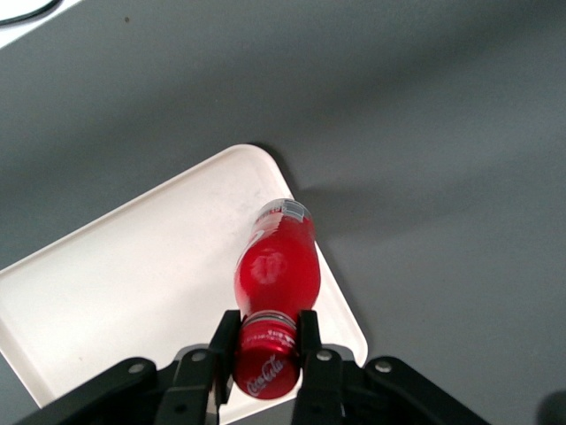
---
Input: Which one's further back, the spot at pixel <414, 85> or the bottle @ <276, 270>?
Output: The spot at pixel <414, 85>.
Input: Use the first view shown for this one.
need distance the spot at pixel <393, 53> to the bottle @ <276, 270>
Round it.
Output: ~23 cm.
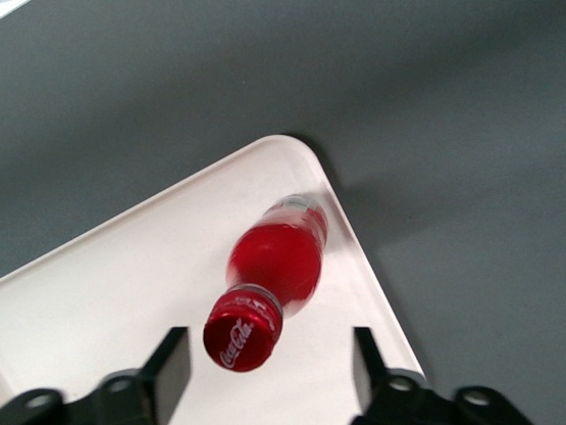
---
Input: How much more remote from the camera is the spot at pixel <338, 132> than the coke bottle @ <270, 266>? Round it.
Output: ~11 cm.
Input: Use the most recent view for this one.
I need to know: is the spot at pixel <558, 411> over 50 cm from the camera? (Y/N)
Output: N.
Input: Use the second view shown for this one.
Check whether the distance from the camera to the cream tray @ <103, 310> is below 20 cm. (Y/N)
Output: N.
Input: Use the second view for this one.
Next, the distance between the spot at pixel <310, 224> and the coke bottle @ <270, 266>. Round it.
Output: ~6 cm.
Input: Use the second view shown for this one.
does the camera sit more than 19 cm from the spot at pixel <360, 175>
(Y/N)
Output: Y.
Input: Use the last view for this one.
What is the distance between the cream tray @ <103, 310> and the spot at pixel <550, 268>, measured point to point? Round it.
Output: ~37 cm.
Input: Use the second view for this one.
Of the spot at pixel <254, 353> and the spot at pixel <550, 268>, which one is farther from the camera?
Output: The spot at pixel <550, 268>.
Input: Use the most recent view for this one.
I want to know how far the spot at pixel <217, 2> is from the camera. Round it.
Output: ~29 cm.
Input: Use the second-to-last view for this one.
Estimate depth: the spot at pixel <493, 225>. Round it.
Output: ~32 cm.
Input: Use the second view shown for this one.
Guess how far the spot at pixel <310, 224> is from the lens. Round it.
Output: ~24 cm.
